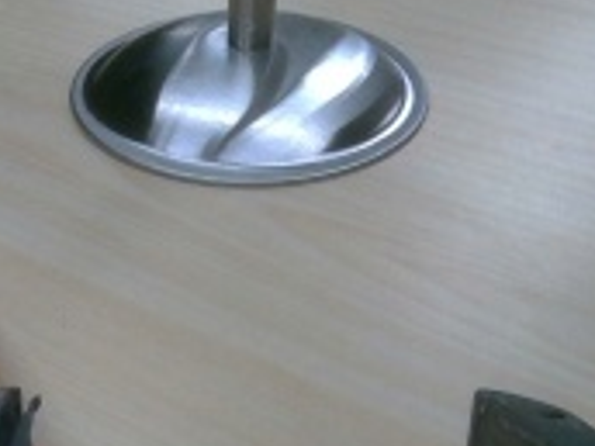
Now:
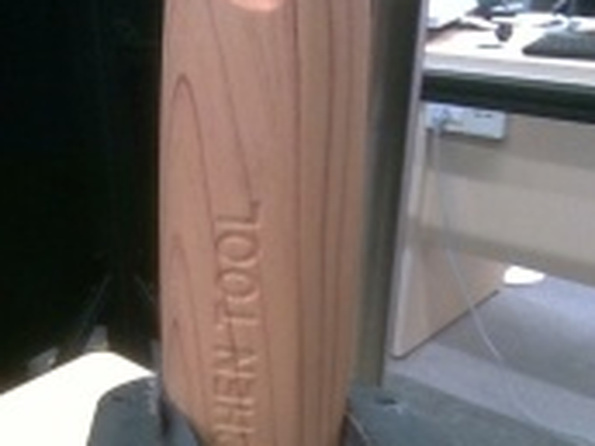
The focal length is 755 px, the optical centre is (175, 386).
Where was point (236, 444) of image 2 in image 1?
moved
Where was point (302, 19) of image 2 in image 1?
moved
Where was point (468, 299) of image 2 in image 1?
out of view
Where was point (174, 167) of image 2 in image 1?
moved
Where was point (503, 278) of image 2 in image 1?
out of view
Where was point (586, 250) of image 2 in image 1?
out of view
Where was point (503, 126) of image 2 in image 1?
out of view
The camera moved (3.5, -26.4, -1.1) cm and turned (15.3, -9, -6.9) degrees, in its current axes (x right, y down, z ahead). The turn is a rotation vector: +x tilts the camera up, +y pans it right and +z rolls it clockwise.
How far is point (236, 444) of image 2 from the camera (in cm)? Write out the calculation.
Match in image 1: it moved, so can't triangulate
Depth ≈ 8.9 cm
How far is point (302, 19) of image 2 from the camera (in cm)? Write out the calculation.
Match in image 1: it moved, so can't triangulate
Depth ≈ 7.4 cm
